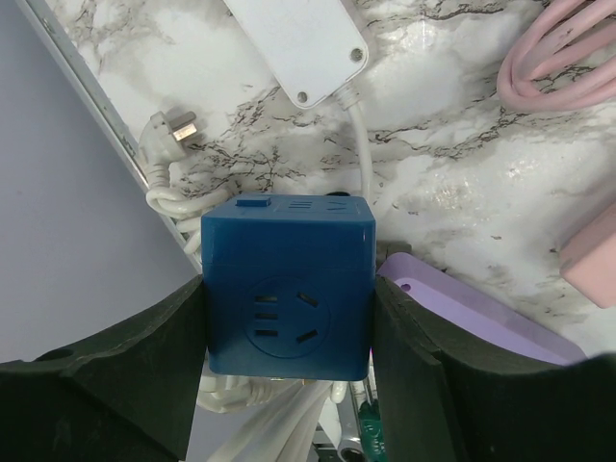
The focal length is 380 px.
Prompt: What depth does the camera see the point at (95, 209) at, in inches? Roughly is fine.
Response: 12

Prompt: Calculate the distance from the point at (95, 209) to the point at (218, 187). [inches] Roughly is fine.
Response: 4

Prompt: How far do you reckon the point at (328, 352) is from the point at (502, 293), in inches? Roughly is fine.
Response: 7

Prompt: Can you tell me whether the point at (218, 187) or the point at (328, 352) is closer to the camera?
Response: point at (328, 352)

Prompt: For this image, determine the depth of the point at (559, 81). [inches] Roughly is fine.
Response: 7

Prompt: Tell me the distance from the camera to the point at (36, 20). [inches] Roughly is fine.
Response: 12

